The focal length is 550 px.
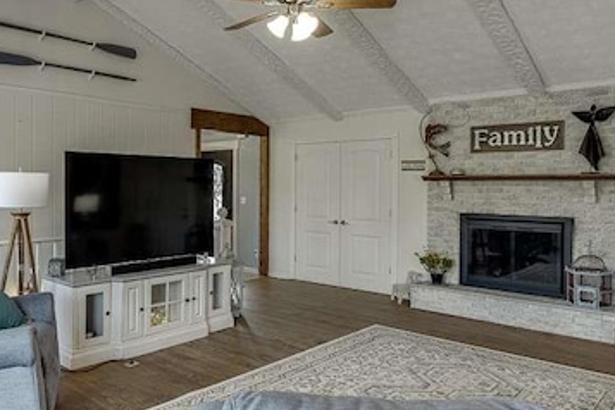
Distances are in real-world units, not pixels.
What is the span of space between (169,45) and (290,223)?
3.09 metres

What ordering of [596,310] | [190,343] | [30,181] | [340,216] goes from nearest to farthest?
1. [30,181]
2. [190,343]
3. [596,310]
4. [340,216]

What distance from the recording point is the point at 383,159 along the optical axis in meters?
7.23

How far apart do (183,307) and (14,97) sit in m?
2.59

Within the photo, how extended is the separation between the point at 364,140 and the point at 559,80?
228 cm

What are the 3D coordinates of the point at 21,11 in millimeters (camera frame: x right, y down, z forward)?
(-2761, -1880, 4907)

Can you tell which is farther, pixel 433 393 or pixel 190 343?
pixel 190 343

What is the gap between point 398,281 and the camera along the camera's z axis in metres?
7.10

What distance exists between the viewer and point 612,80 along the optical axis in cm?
574

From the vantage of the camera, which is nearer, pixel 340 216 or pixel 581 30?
pixel 581 30

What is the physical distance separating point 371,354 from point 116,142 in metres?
3.44

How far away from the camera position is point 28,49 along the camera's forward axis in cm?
498

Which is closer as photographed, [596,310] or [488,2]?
[488,2]

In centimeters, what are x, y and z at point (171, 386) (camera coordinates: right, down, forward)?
(-93, 124, 369)

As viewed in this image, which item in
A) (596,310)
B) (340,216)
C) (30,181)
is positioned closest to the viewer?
(30,181)

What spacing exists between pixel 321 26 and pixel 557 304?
3759mm

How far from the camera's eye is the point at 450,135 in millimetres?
6687

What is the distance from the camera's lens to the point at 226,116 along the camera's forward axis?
732 cm

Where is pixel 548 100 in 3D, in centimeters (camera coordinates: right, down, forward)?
(240, -107, 612)

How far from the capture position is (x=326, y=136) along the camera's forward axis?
25.1 ft

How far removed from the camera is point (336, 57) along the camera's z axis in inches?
239

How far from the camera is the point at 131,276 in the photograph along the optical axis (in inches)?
173

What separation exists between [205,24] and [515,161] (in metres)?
3.60
